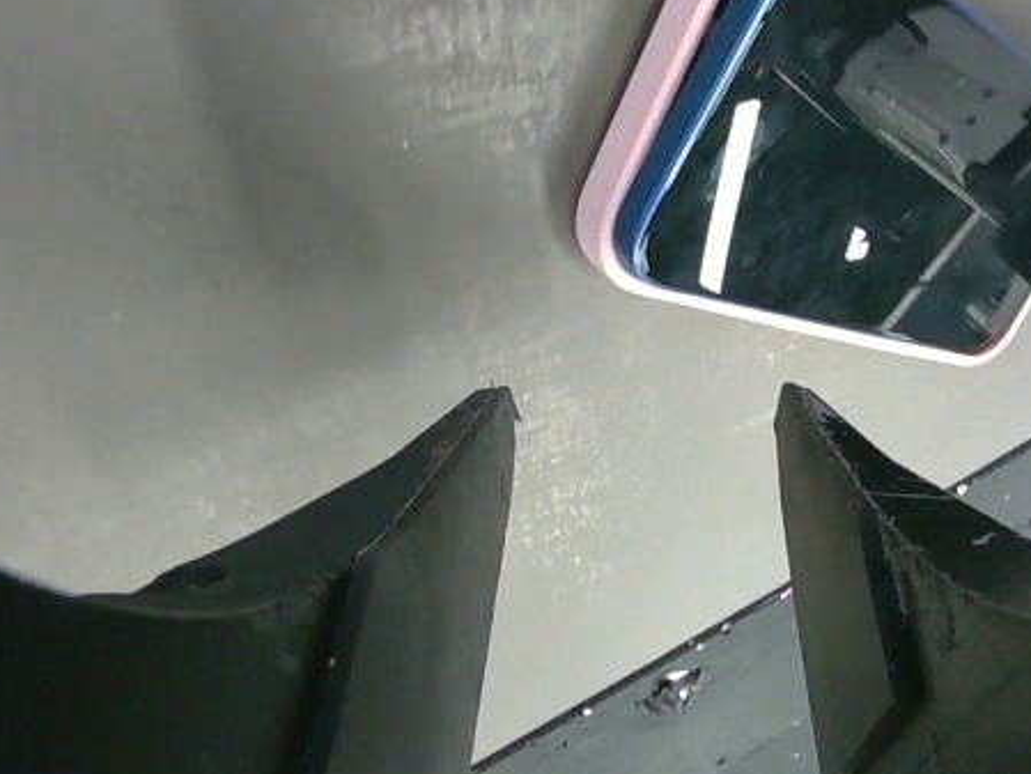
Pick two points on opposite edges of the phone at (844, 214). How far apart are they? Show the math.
Real span ≈ 7.2 cm
Edges: (779, 325), (966, 9)
Span in the image = √((966 − 779)² + (325 − 9)²) = 367 px
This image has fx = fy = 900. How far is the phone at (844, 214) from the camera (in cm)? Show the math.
Distance = focal length × real span ÷ span in the image = 900 × 7.2 ÷ 367 = 17.7 cm
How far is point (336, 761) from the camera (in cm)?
6.8
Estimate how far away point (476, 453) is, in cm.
11.8
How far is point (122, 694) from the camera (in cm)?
4.6
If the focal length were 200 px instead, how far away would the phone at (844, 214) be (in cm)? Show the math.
Distance = focal length × real span ÷ span in the image = 200 × 7.2 ÷ 367 = 3.9 cm
